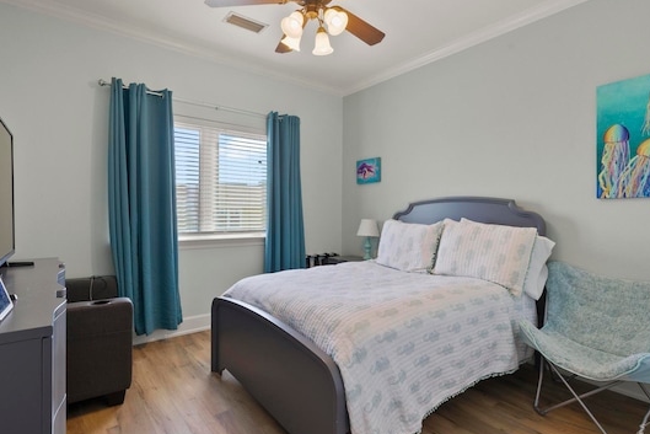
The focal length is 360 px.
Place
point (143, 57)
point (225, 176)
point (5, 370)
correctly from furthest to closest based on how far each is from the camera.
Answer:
point (225, 176) → point (143, 57) → point (5, 370)

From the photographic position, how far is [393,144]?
3.86 meters

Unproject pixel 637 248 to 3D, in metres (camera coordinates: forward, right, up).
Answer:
(2.33, 1.96, -0.20)

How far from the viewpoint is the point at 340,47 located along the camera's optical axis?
3.28 metres

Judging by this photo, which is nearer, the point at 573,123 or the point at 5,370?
the point at 5,370

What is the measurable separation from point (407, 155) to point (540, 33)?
1.48 meters

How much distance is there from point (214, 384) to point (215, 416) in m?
0.38

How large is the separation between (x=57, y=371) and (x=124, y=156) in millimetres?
2188

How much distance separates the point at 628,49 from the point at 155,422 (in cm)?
367

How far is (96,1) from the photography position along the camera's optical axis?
251 centimetres

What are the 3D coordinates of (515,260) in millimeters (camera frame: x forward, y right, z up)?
(2477, 1287, -286)

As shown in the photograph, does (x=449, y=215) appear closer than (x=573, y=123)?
No

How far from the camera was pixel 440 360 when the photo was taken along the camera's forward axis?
1.94 metres

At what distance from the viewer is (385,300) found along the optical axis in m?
1.97

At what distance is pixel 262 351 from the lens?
2033mm

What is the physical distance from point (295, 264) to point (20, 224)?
2428mm

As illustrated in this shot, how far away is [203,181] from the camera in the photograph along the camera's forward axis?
3482 millimetres

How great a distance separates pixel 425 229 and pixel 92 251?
277 centimetres

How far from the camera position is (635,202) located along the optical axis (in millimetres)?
2324

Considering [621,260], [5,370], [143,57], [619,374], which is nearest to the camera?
[5,370]

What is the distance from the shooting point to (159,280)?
3.11 metres

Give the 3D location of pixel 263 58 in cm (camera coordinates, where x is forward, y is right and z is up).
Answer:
(350, -63, 161)

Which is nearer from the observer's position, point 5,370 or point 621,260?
point 5,370
